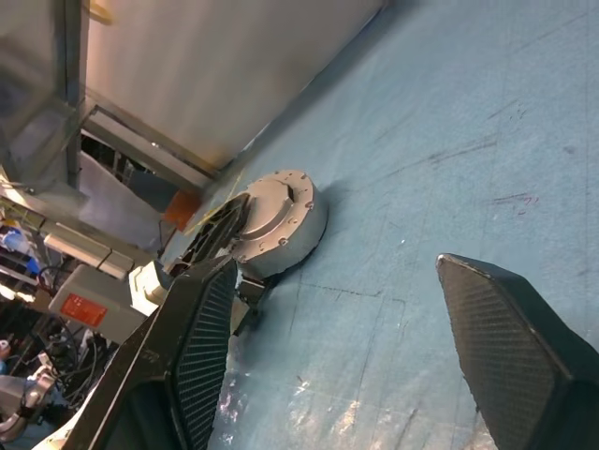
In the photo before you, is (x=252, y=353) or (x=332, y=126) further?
(x=332, y=126)

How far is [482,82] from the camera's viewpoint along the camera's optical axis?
22.6 cm

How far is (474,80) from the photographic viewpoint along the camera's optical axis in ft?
0.771

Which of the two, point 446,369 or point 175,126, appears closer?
point 446,369

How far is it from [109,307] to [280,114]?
0.522m

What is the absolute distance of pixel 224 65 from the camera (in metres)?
0.757

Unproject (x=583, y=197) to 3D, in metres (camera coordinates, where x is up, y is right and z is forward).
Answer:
(0.011, 0.104, 0.133)

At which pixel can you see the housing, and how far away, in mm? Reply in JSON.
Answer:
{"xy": [282, 220], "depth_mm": 294}

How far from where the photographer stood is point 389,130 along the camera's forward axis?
0.298 meters

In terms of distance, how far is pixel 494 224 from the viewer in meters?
0.160

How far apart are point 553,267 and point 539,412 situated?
0.083m

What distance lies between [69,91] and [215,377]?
0.980 meters

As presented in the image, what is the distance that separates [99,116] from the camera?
98.8 centimetres

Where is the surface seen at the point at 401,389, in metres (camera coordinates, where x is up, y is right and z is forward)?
(-0.068, 0.044, 0.155)

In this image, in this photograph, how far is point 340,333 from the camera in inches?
8.24

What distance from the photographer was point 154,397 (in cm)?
6.0

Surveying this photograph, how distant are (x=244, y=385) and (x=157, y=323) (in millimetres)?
220

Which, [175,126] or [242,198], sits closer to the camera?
[242,198]
